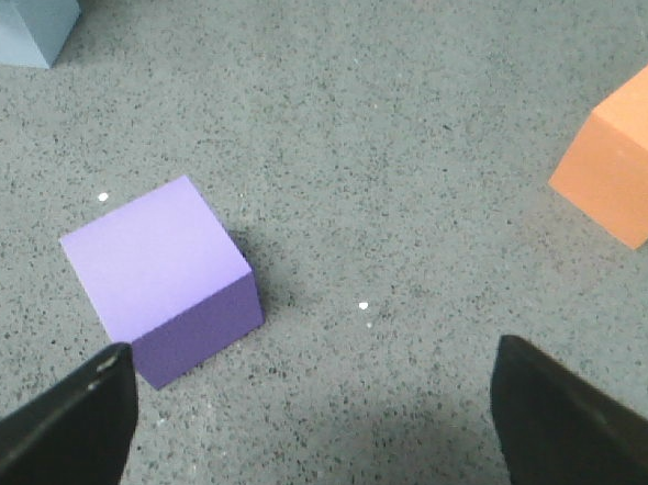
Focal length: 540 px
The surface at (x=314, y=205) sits 0.31 meters from the camera.
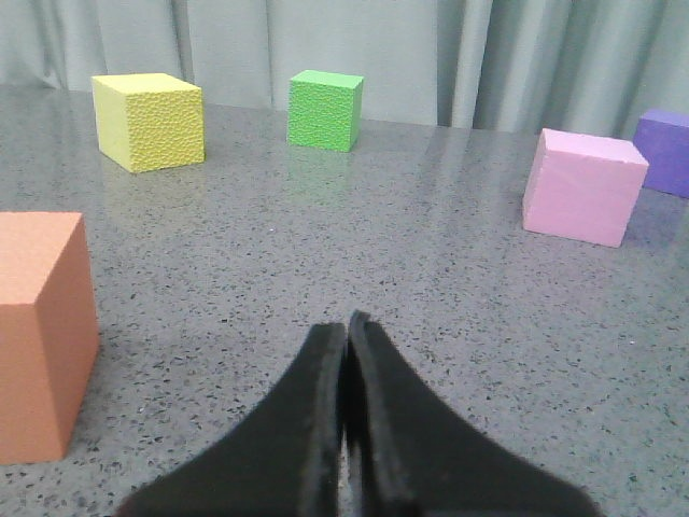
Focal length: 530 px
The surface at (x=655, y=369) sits 0.24 meters from the camera.
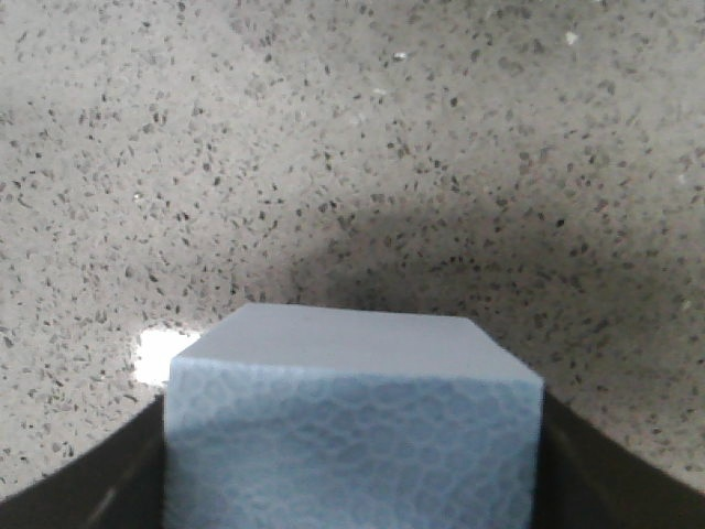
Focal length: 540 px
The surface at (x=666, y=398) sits 0.16 meters from the camera.
